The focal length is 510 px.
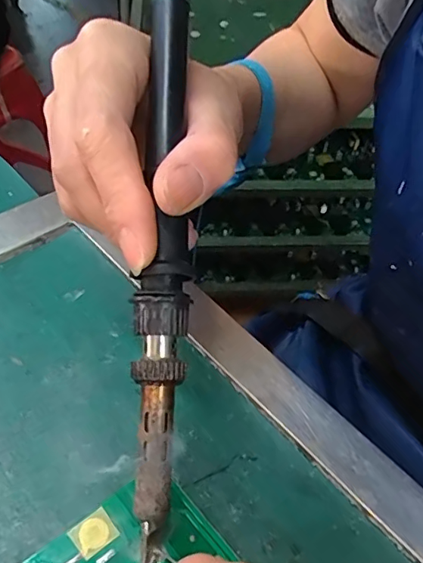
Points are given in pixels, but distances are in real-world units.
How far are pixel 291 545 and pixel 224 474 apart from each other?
3.7cm

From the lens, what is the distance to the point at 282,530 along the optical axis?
199 millimetres

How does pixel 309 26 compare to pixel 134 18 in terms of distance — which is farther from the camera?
pixel 134 18

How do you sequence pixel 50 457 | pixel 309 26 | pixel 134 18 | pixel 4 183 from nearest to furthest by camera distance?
pixel 50 457 < pixel 4 183 < pixel 309 26 < pixel 134 18

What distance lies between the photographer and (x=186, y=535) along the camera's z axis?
17.4 cm

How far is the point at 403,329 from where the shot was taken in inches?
10.82

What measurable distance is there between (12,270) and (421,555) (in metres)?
0.235

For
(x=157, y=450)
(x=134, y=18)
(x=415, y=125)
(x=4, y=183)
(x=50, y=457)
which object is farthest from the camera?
(x=134, y=18)

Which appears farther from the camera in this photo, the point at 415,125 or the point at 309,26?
the point at 309,26

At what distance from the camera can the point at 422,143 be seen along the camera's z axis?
0.186 meters

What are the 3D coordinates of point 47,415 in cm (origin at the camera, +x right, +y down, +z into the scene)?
(-7.4, 6.0, 22.6)

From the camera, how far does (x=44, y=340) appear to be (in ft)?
0.827

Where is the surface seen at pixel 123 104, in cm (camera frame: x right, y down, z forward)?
(-2.9, -5.8, 17.2)

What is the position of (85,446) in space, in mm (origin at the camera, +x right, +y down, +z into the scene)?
(-54, 72, 217)

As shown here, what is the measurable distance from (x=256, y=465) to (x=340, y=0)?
274 millimetres

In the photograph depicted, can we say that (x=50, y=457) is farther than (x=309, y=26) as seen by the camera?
No

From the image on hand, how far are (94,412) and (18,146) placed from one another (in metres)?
1.414

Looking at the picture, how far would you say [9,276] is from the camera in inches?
10.92

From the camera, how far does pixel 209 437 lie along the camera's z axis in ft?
0.730

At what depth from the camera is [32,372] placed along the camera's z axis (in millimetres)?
239

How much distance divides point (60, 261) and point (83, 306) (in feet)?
0.116

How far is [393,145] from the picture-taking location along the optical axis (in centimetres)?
22.3

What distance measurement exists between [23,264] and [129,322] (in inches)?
2.88
